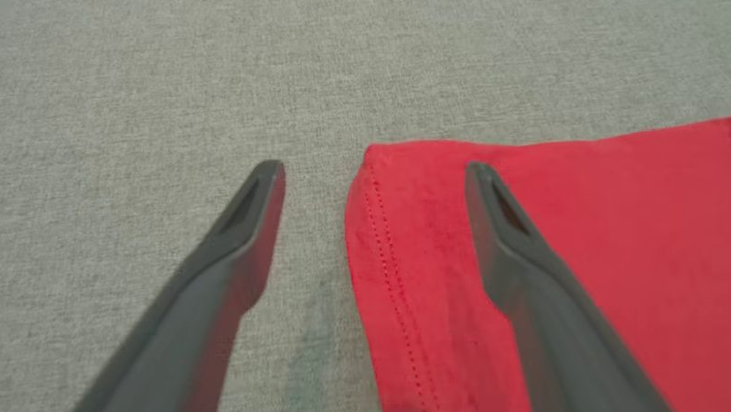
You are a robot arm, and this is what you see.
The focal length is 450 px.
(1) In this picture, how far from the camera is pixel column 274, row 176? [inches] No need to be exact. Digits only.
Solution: 4
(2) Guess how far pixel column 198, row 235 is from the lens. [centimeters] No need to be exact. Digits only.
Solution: 18
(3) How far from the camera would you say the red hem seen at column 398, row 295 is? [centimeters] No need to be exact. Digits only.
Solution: 17
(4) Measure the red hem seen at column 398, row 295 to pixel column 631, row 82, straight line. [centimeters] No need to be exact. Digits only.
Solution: 16
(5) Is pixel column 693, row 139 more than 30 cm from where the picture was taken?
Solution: No
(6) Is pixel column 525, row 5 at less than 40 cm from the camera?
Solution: Yes
